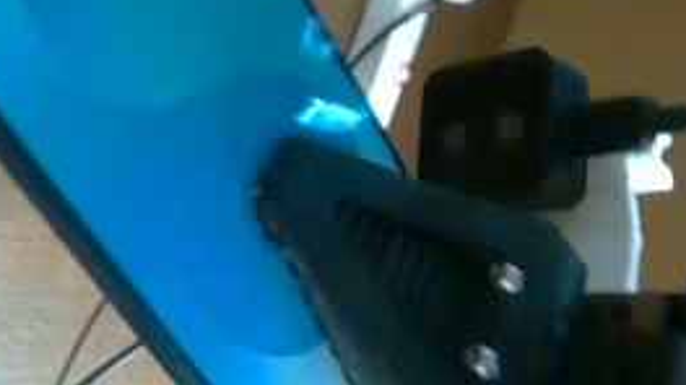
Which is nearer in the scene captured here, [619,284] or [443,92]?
[619,284]

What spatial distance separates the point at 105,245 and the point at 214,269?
2.4cm

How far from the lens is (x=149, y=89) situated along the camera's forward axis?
0.464 ft

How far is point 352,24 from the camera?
0.563 m

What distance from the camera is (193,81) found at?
14.9cm

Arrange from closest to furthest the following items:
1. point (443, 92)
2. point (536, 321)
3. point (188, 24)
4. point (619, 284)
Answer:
point (188, 24) < point (536, 321) < point (619, 284) < point (443, 92)

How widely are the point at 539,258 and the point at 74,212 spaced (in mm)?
106

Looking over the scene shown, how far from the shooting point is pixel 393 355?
16.7cm

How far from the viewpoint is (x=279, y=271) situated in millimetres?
163

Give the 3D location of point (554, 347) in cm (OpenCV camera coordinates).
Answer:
(4.5, 3.4, 19.2)

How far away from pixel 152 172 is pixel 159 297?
0.021 meters

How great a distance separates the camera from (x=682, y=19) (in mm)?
906

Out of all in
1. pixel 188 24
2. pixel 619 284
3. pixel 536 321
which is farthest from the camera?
pixel 619 284

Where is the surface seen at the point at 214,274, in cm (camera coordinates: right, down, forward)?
(-2.4, 1.5, 15.1)

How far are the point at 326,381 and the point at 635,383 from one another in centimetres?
6.7

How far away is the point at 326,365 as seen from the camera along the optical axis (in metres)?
0.174

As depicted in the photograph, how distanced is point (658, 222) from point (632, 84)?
14.4 centimetres

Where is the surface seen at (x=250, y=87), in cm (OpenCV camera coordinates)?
(-1.8, -2.0, 16.0)

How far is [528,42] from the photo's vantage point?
95.5 centimetres

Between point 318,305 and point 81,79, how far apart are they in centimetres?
6.4

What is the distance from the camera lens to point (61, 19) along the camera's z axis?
129mm

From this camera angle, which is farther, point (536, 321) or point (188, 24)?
point (536, 321)
